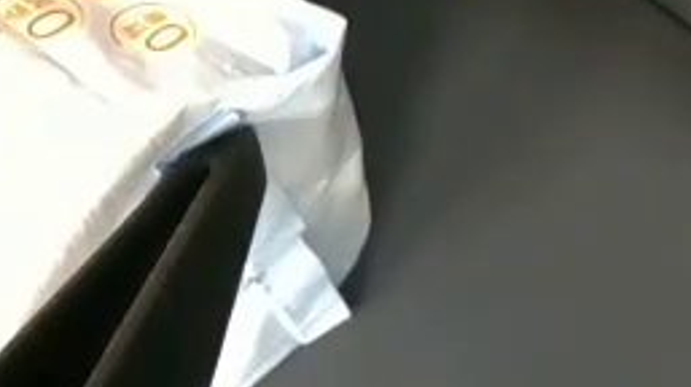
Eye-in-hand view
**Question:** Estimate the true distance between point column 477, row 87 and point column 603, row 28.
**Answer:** Between point column 477, row 87 and point column 603, row 28, the distance is 40mm.

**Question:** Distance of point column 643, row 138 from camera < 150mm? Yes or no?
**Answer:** no

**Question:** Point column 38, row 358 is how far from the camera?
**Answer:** Point column 38, row 358 lies at roughly 92mm from the camera.

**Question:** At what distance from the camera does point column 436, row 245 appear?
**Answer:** Point column 436, row 245 sits 229mm from the camera.

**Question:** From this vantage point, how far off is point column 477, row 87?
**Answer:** Along the camera's viewing axis, point column 477, row 87 is 239mm out.

